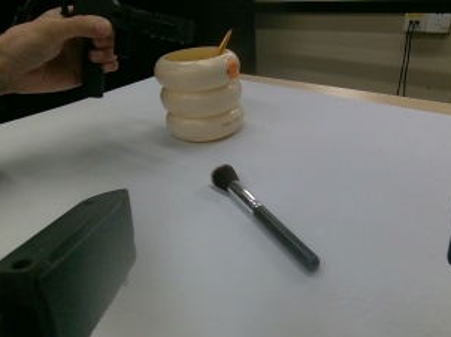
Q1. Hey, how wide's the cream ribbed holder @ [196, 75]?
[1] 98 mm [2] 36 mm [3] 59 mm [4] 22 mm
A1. 1

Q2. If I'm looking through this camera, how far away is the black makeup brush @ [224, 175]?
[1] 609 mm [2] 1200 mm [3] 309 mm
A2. 3

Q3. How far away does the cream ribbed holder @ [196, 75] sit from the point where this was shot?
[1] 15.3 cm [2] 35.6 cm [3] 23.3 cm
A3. 2

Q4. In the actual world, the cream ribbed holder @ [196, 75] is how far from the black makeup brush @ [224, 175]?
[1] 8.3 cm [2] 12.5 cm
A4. 2

